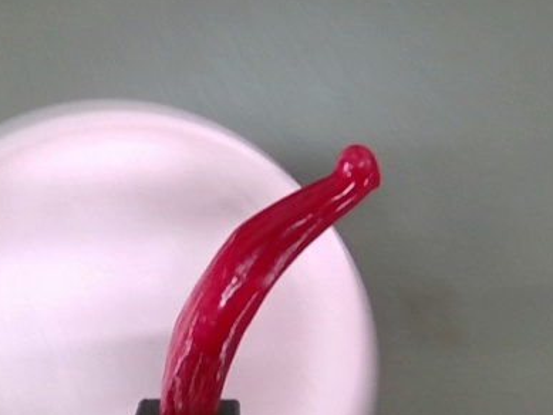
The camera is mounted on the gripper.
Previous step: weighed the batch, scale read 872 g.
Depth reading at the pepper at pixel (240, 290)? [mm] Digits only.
136

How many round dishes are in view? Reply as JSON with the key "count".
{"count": 1}

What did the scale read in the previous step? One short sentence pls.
The scale read 872 g.

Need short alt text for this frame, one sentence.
A shiny red pepper-like object in front of a pale pink round dish on a grey surface.

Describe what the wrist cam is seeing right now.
A glossy, curved red object that looks like a chili pepper extends up from the bottom edge of the frame, near the gripper. Behind it is a pale pinkish-white round plate or dish on a plain grey-green surface. The image is a bit blurry.

